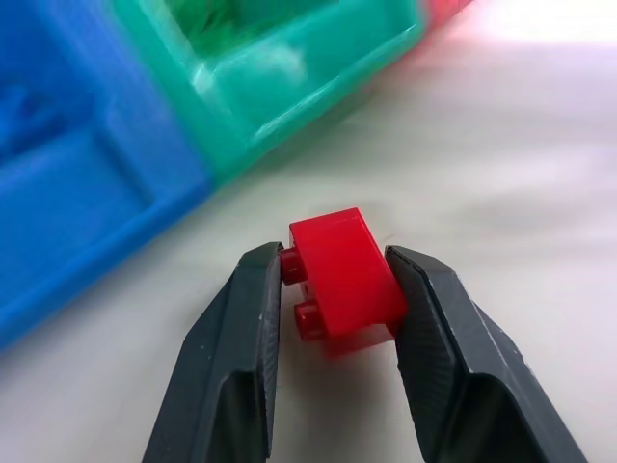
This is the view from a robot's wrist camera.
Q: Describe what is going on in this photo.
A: Two dark gripper fingers are holding a small red block with short round studs above a pale surface. Behind it, out of focus, are a blue bin and a green bin side by side, with something red just beyond them at the top edge.
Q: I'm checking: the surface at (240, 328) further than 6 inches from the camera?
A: No.
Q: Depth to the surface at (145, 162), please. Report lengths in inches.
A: Roughly 3.1 inches from the viewpoint.
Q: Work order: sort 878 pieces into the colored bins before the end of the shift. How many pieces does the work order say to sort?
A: 878 pieces
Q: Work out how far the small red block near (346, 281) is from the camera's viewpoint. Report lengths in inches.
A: That's 3.3 inches.
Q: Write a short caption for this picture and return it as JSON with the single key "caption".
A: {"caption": "A gripper holds a red block near colored bins"}
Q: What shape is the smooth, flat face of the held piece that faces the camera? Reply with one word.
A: Rectangle
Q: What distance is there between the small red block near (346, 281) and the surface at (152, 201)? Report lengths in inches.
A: About 1.8 inches apart.
